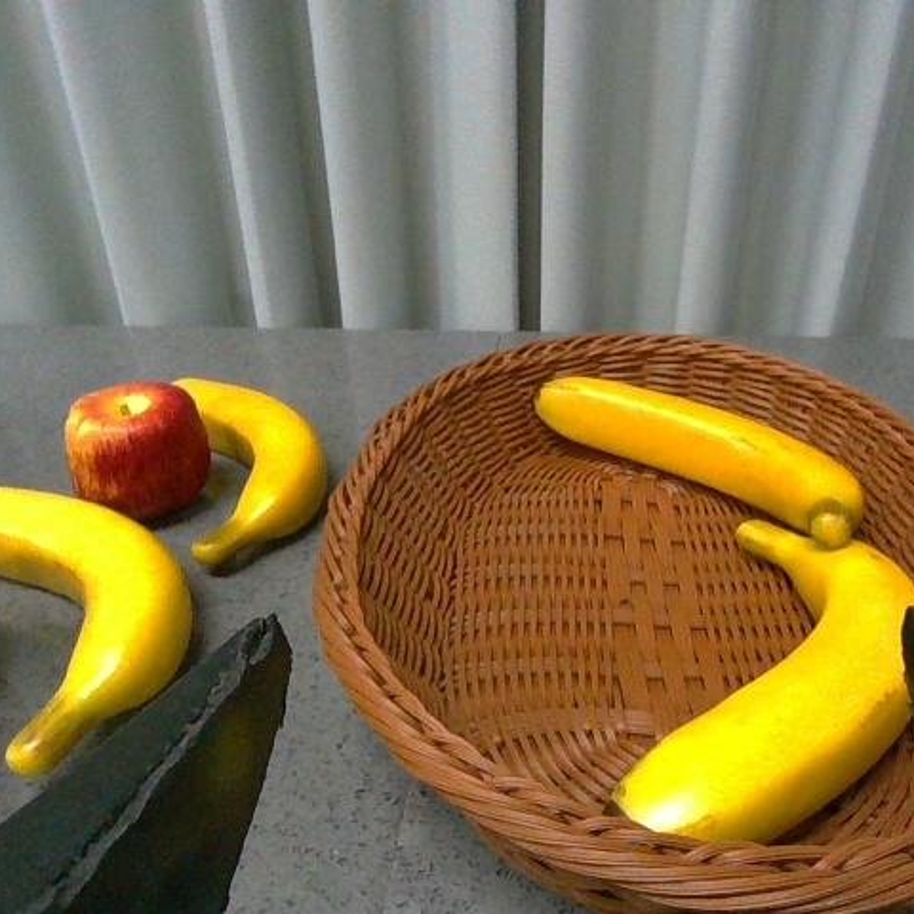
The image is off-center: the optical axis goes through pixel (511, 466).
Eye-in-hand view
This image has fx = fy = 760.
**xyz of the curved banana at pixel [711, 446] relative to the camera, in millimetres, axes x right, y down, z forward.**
(98, -10, 373)

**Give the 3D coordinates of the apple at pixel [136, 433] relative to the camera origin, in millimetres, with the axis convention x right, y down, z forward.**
(-183, -16, 368)

